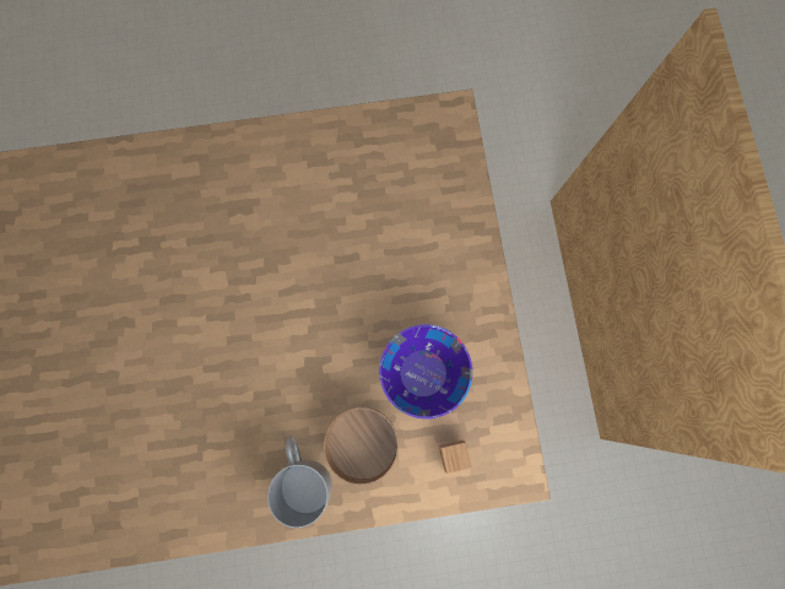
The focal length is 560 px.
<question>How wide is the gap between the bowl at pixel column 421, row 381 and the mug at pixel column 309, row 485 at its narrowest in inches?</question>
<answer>5.4 in</answer>
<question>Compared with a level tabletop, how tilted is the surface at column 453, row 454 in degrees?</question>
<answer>0°</answer>
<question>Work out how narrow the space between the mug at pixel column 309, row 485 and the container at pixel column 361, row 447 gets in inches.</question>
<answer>0.4 in</answer>
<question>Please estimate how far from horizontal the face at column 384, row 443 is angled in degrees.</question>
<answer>0°</answer>
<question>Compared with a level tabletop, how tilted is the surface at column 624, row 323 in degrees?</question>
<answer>90°</answer>
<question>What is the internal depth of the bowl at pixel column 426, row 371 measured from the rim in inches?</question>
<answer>2.7 in</answer>
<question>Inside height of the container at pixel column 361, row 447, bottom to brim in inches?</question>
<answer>2.0 in</answer>
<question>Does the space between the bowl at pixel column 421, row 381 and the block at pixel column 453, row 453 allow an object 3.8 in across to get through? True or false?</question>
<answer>false</answer>
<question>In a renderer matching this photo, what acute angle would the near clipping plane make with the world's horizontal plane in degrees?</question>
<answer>11°</answer>
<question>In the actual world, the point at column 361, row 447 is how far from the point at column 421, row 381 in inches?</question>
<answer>5.4 in</answer>
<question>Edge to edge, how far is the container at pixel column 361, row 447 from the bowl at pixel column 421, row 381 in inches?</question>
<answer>0.9 in</answer>
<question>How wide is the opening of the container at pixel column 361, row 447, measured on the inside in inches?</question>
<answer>4.1 in</answer>
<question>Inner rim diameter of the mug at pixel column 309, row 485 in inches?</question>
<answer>3.1 in</answer>
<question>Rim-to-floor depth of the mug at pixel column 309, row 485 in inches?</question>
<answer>3.2 in</answer>
